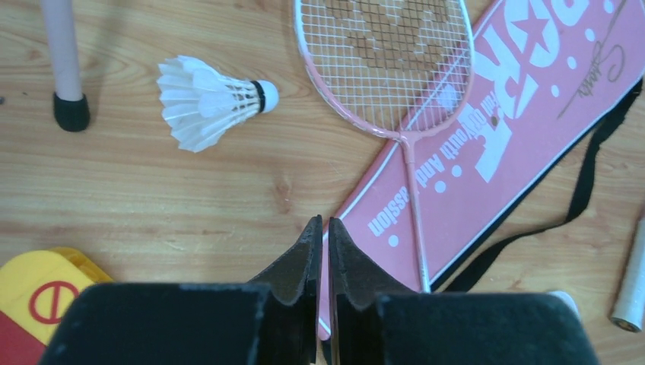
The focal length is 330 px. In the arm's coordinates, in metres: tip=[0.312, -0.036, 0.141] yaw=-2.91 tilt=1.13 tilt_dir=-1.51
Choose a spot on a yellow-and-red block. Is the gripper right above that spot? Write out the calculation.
Yellow-and-red block: at (34, 300)
Spot straight below the gripper: (269, 237)
Offset right in the image ≈ -0.137 m
Offset up in the image ≈ -0.042 m
Image right, in the arm's axes = (cos(yaw), sin(yaw)) = (cos(-2.91), sin(-2.91)) = (-0.973, -0.230)
Image up, in the arm's axes = (-sin(yaw), cos(yaw)) = (0.230, -0.973)
Move = offset right * image right + offset up * image up = -0.137 * (-0.973, -0.230) + (-0.042) * (0.230, -0.973) = (0.124, 0.072) m
Goal = tip + move = (0.312, -0.036) + (0.124, 0.072) = (0.436, 0.036) m
Distance to move = sqrt(0.124^2 + 0.072^2) = 0.143 m
Lined up (within 0.02 m)? 0.143 >= 0.02, so no
